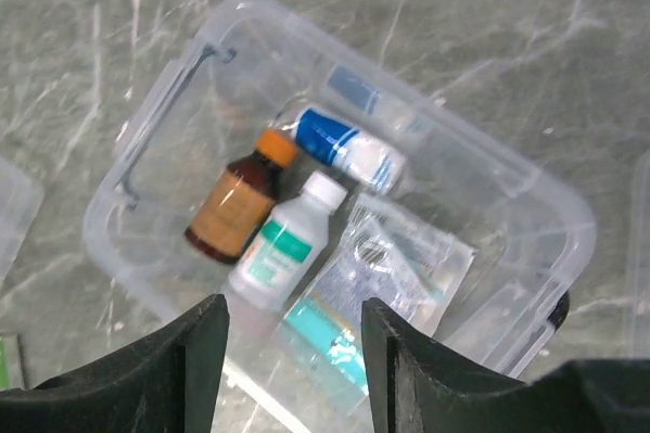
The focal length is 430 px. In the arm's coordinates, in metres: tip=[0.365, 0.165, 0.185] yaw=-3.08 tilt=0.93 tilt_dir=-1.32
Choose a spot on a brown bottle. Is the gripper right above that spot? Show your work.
Brown bottle: pixel (241, 201)
Where the gripper would land: (356, 282)
Gap right in the picture ≈ -0.080 m
Gap up in the picture ≈ 0.055 m
Picture right, in the arm's axes = (cos(yaw), sin(yaw)) = (cos(-3.08), sin(-3.08)) = (-0.998, -0.062)
Picture up, in the arm's axes = (-sin(yaw), cos(yaw)) = (0.062, -0.998)
Move = gap right * picture right + gap up * picture up = -0.080 * (-0.998, -0.062) + 0.055 * (0.062, -0.998) = (0.083, -0.050) m
New position = tip + move = (0.365, 0.165) + (0.083, -0.050) = (0.448, 0.115) m
Distance to move = sqrt(0.083^2 + (-0.050)^2) = 0.097 m
Lined up (within 0.02 m)? 0.097 >= 0.02, so no
